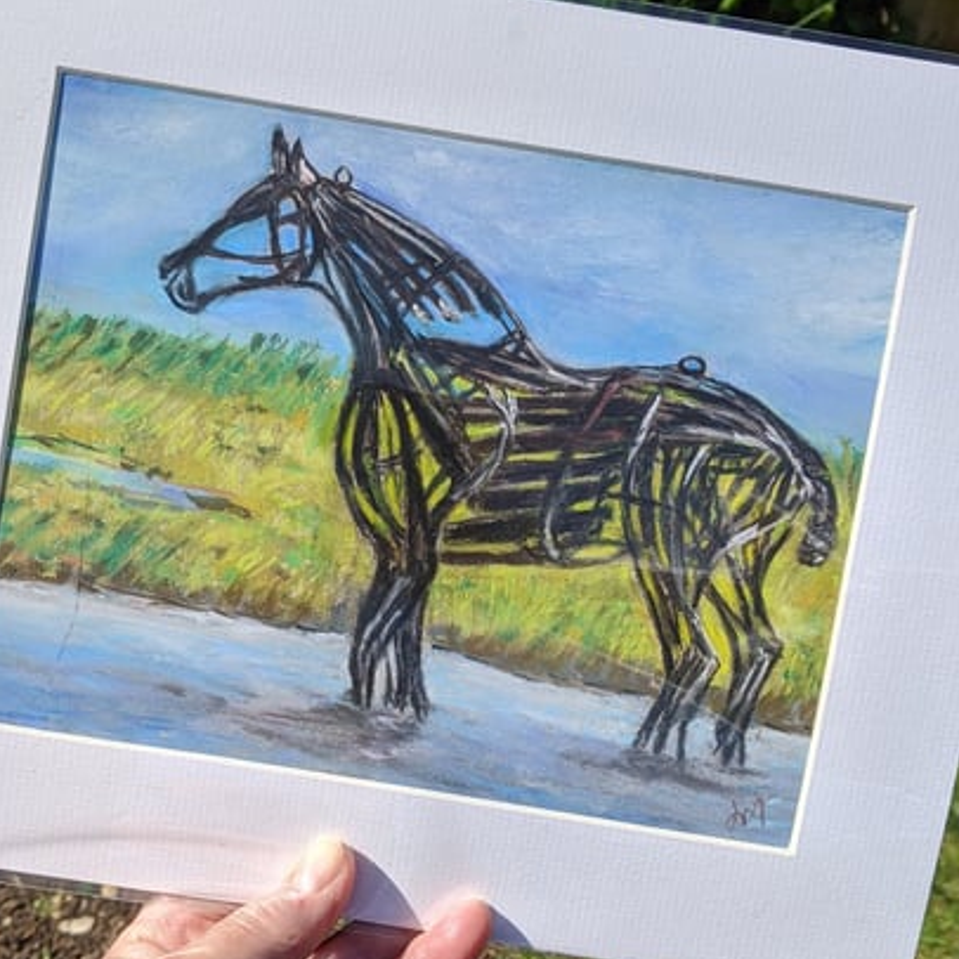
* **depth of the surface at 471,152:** 19.1 inches.
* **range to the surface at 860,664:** 19.3 inches.
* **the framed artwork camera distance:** 19.4 inches.
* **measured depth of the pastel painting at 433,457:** 19.5 inches.
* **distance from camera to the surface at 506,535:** 19.5 inches.
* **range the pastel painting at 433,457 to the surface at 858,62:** 4.9 inches.
